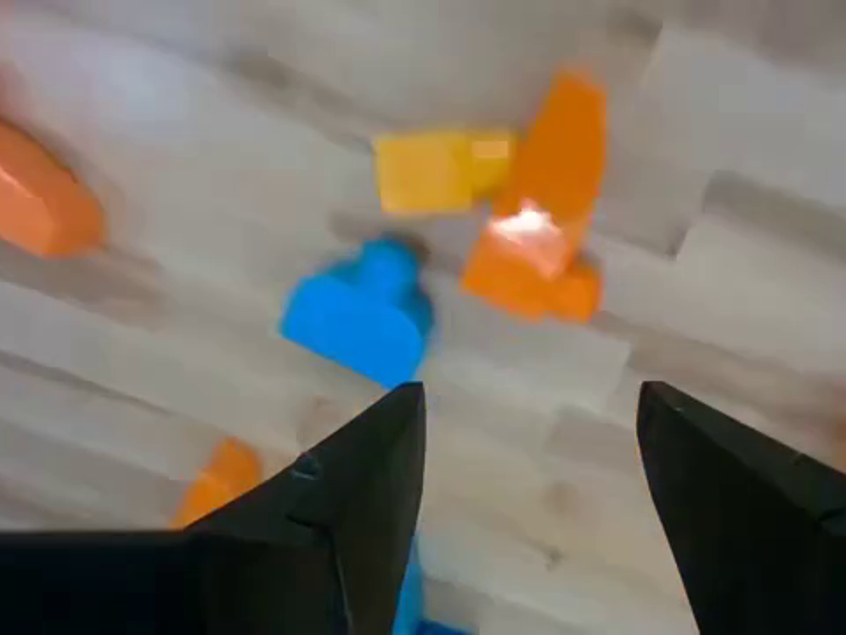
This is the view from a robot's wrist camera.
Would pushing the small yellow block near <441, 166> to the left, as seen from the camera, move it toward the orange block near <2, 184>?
Yes
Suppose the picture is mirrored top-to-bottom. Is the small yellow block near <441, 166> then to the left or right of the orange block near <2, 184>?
Right
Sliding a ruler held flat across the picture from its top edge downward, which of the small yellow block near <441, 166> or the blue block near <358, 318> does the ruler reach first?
The small yellow block
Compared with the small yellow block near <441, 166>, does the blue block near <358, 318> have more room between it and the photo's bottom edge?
No
